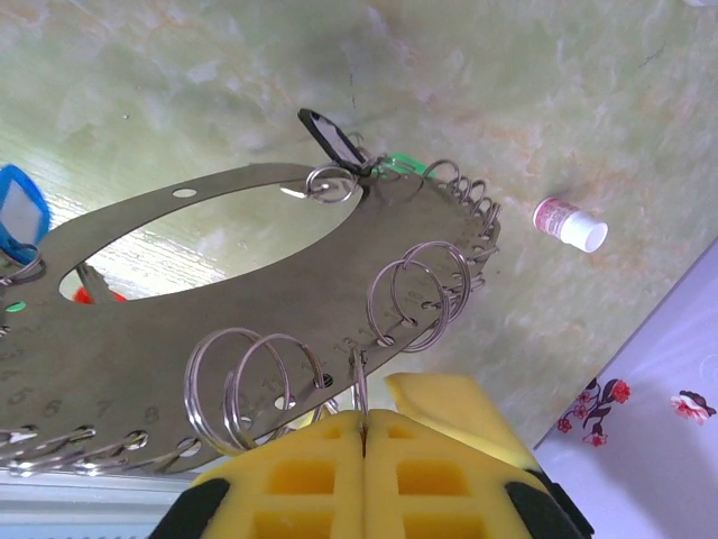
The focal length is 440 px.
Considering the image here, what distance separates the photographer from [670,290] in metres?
0.594

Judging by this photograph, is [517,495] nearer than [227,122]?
Yes

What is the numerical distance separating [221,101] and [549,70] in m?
0.222

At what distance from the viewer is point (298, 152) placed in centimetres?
24.1

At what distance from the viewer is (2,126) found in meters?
0.174

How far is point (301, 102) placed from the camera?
0.228m

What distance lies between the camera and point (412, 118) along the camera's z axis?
0.870 feet

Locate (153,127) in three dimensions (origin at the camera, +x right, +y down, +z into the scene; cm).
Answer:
(-9.4, -6.5, 20.0)

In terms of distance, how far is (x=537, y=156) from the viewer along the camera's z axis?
0.335 metres

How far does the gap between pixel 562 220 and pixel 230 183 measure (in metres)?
0.254

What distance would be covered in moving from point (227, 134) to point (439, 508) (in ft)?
0.664

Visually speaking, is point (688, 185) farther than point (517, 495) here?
Yes

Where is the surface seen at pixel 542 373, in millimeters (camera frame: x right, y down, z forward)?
(219, 125, 525)

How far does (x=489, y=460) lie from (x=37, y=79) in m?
0.209

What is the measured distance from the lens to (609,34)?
309mm

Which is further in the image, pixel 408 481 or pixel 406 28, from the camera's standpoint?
pixel 406 28

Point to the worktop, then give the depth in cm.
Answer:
[539,101], 30.8 cm

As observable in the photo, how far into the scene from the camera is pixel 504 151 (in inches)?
12.41
